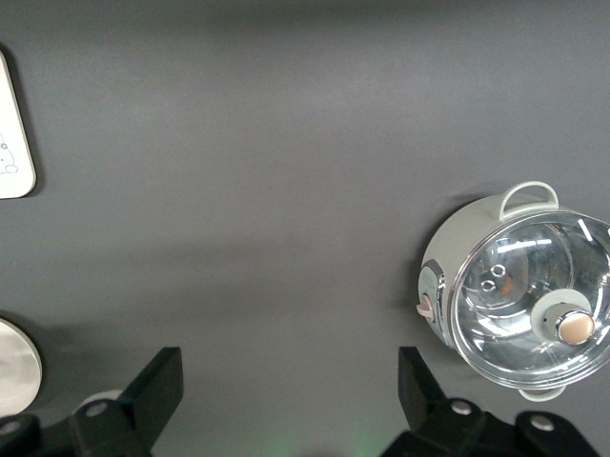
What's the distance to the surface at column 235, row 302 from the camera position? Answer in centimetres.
60.1 centimetres.
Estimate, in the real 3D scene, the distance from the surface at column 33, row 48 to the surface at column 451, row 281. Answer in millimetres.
644 millimetres.
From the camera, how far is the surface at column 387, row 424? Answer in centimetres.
66.1 centimetres.
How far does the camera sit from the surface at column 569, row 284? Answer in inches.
19.7 inches.
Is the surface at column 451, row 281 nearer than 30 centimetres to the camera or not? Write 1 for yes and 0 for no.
0
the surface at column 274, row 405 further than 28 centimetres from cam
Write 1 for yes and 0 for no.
1
